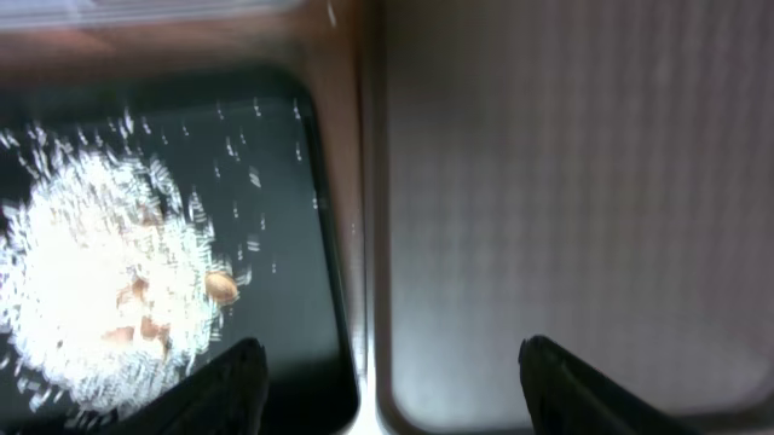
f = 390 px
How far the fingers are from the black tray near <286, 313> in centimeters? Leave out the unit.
14.2

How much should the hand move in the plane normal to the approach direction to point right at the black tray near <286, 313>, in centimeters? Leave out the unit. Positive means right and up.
(-5.9, -7.5)

